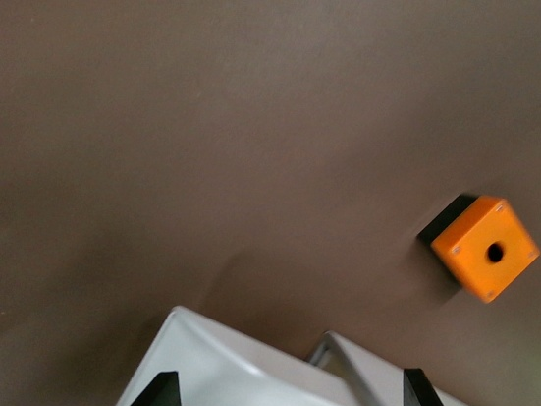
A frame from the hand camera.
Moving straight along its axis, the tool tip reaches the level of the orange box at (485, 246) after 199 mm.
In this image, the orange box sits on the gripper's right.
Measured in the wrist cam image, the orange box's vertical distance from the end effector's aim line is 28 mm up.
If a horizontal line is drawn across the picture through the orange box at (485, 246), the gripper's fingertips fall below it.
